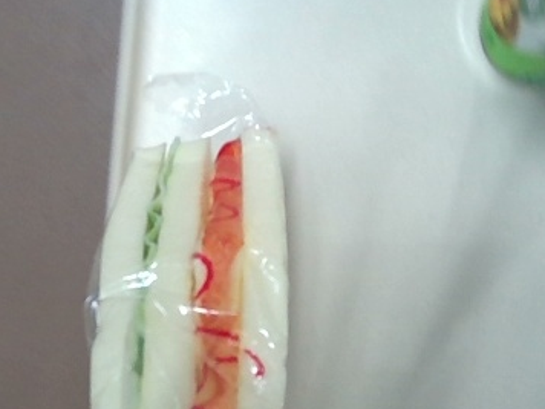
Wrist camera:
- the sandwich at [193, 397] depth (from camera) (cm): 12
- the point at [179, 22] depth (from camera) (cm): 24
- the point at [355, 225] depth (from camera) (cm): 25
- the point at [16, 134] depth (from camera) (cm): 25
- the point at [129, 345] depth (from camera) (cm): 13
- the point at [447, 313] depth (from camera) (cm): 25
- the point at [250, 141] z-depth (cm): 18
